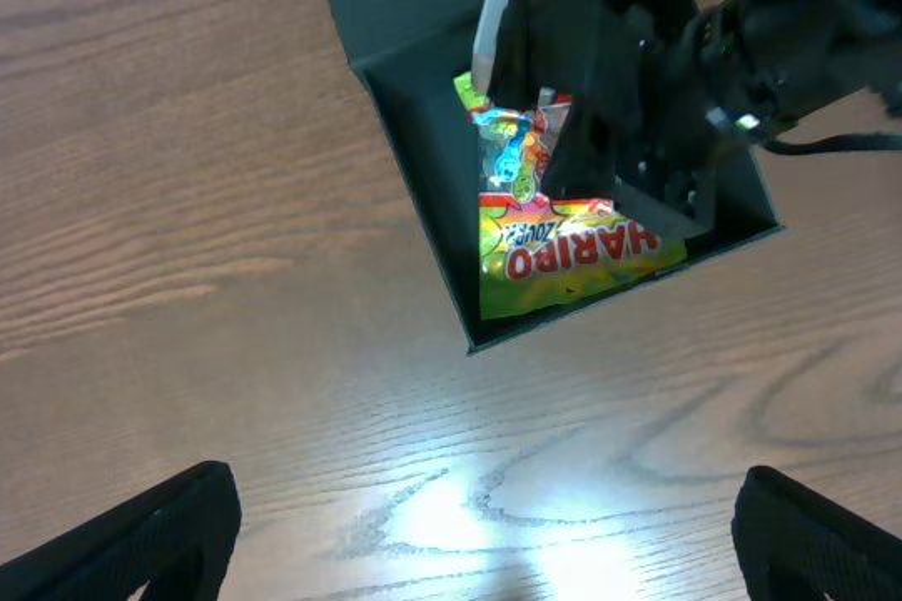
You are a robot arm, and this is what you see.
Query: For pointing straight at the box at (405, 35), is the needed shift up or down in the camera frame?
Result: up
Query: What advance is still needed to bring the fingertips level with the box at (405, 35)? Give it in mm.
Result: 274 mm
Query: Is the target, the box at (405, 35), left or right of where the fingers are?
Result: left
